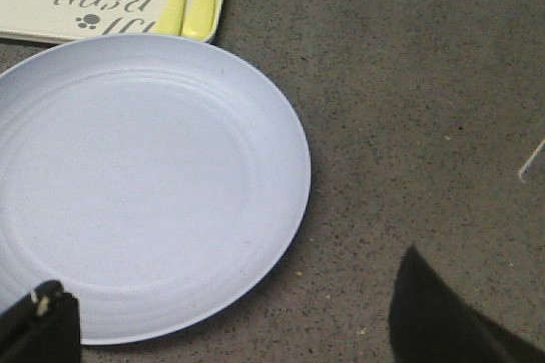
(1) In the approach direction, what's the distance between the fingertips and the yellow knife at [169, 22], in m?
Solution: About 0.328 m, forward only.
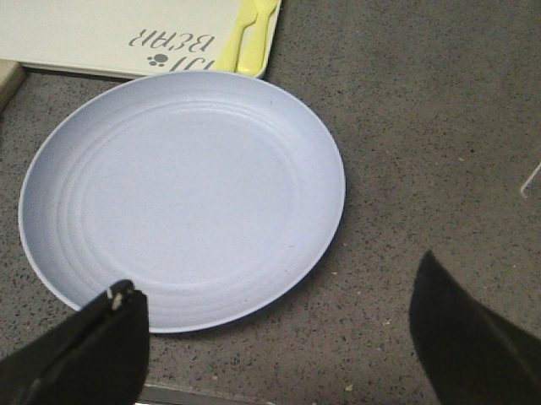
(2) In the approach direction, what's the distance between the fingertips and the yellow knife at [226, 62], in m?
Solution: About 0.326 m, forward only.
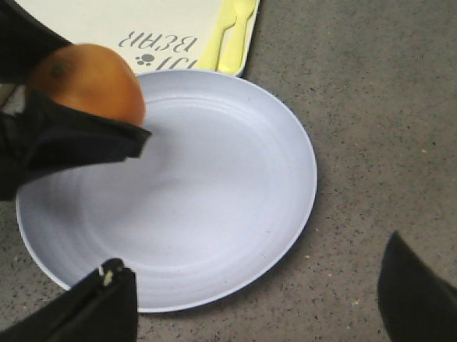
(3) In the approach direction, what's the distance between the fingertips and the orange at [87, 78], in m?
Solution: About 0.133 m, forward only.
